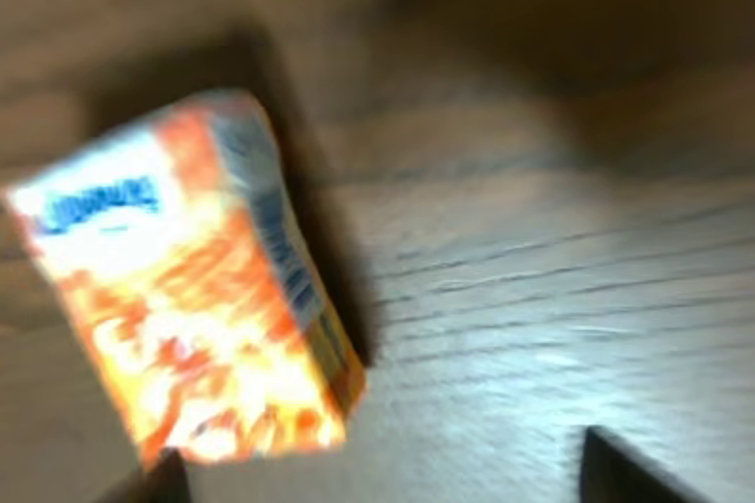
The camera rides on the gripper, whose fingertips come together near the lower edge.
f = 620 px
Query: how far to the packet at 157,220 from gripper tips in each direction
[A] 3.8cm to the left; 3.2cm up; 3.2cm forward
[B] 3.8cm to the right; 3.2cm up; 3.2cm forward
[C] 3.8cm to the left; 3.2cm down; 3.2cm forward
[D] 3.8cm to the right; 3.2cm down; 3.2cm forward
Result: A
